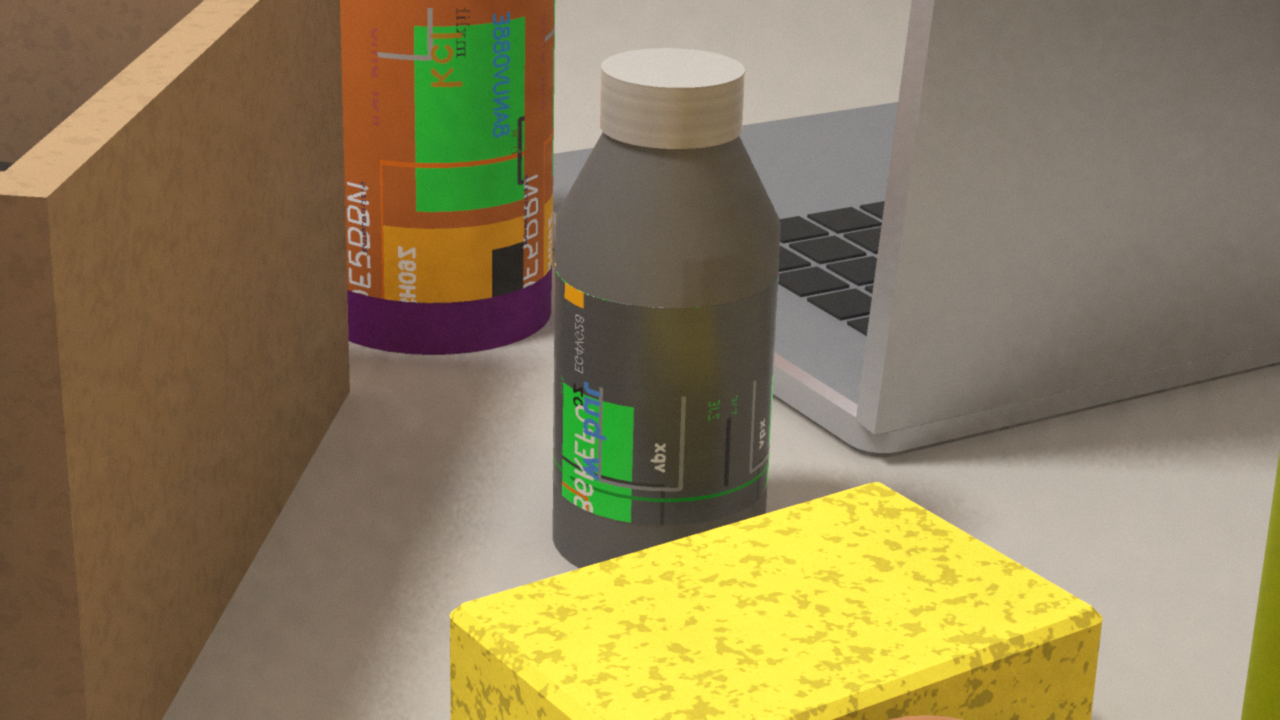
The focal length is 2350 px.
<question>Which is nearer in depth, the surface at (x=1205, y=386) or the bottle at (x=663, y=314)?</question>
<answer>The bottle at (x=663, y=314).</answer>
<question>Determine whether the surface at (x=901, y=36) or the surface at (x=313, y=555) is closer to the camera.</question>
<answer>The surface at (x=313, y=555).</answer>
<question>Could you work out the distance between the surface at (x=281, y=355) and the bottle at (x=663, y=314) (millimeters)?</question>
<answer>Approx. 97 mm.</answer>
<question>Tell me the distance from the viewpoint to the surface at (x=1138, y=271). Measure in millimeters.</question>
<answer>Approx. 587 mm.</answer>
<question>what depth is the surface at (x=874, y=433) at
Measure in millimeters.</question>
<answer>Approx. 565 mm.</answer>
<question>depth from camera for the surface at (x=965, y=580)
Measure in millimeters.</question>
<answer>Approx. 442 mm.</answer>
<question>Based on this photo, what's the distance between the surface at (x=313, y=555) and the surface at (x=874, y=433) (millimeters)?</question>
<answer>Approx. 139 mm.</answer>
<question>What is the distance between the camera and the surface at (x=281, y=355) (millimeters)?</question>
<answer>Approx. 530 mm.</answer>
